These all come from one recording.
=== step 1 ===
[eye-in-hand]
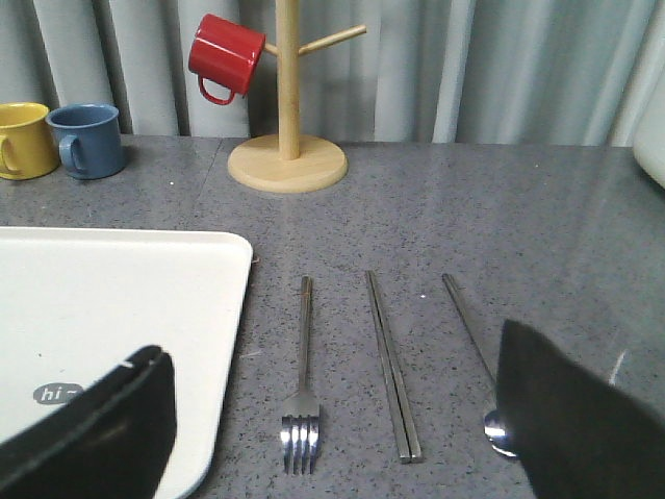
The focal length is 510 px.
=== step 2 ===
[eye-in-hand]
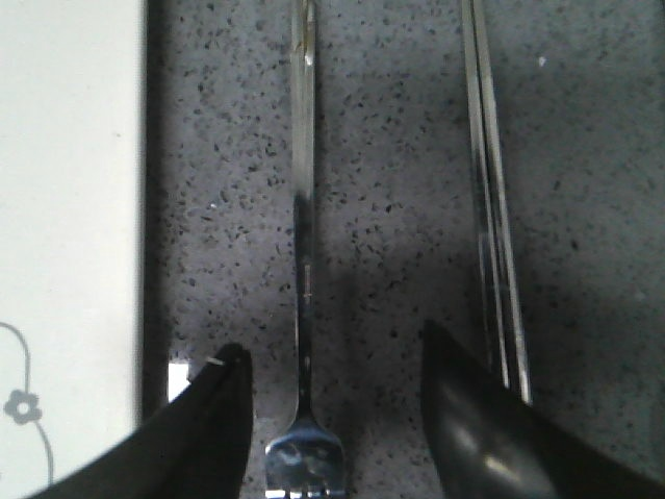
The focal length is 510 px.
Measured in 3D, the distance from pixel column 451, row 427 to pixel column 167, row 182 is 126 mm.
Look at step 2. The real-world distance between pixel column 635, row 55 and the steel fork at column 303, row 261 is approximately 134 mm.
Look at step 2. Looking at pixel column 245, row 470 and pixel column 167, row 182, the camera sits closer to pixel column 245, row 470.
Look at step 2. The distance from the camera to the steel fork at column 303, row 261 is 170 mm.
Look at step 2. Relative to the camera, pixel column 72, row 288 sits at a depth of 169 mm.
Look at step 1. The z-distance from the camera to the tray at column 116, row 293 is 430 mm.
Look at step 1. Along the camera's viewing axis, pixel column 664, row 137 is 591 mm out.
